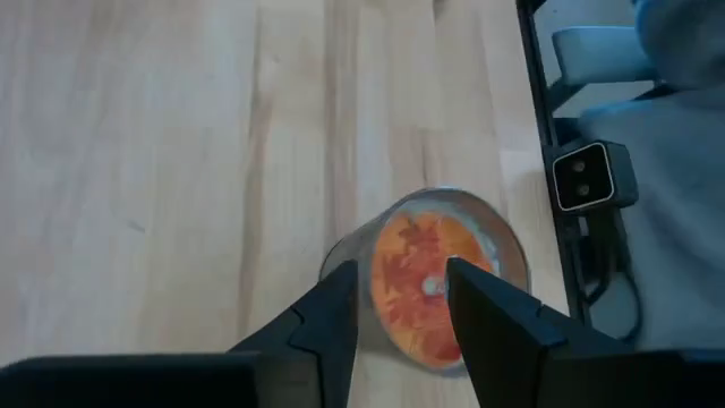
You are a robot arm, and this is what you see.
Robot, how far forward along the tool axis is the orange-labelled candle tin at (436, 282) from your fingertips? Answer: Approx. 1.2 in.
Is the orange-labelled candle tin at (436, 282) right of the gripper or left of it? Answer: Easy: right.
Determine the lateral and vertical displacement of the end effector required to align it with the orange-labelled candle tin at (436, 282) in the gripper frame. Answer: It's 0.7 in right and 0.9 in down.
